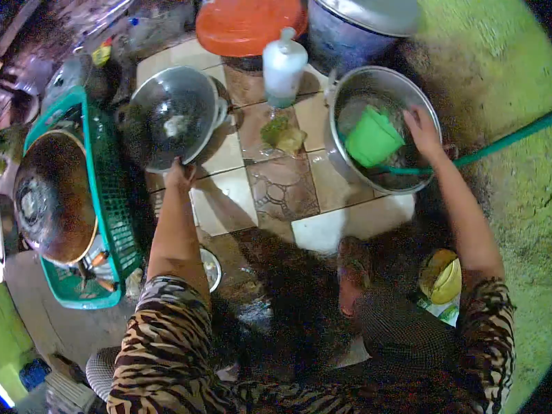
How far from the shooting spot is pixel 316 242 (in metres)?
0.677

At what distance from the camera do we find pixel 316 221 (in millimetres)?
667

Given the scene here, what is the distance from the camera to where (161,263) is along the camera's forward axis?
0.976 ft

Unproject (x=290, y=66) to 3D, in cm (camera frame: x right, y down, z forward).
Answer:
(3.7, -32.2, 41.2)

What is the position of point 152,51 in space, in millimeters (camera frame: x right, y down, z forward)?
(-510, -653, 596)

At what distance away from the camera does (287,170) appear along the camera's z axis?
65.7 centimetres

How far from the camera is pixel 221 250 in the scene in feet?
2.278

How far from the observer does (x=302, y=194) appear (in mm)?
664

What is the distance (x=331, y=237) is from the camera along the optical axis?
676 millimetres

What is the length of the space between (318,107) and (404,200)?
44.0 cm

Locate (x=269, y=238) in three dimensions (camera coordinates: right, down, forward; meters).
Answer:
(-0.022, 0.103, 0.686)

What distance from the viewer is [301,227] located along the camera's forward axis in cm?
67.0

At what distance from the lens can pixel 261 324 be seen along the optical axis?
0.600m

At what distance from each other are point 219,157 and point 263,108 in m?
0.215

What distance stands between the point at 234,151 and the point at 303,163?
0.724 feet
